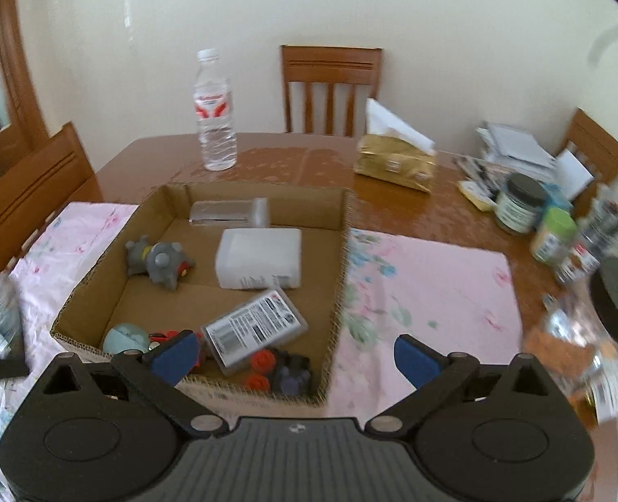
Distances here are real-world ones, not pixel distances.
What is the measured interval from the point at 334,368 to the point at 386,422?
0.223m

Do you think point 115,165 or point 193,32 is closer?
point 115,165

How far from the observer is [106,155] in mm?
1513

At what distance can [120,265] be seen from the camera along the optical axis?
11.86 inches

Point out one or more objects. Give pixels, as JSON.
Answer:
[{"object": "cardboard box", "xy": [341, 245]}]

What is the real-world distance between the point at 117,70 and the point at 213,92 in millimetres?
1272

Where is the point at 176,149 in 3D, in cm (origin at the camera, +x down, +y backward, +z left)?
(-22.9, -61.0, 29.2)

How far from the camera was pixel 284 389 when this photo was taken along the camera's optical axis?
213mm

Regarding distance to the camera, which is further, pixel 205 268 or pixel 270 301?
pixel 205 268

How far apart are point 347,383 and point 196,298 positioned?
17.6 cm

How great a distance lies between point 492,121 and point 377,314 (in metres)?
1.232

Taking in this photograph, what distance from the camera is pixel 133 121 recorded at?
1339mm

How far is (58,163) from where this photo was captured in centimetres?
49.8

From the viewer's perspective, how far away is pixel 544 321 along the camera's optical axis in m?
0.251

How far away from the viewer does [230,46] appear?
3.412 feet

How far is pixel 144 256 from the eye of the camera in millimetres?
302

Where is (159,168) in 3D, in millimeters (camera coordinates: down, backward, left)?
(-171, -552, 302)

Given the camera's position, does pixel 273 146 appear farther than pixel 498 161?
No
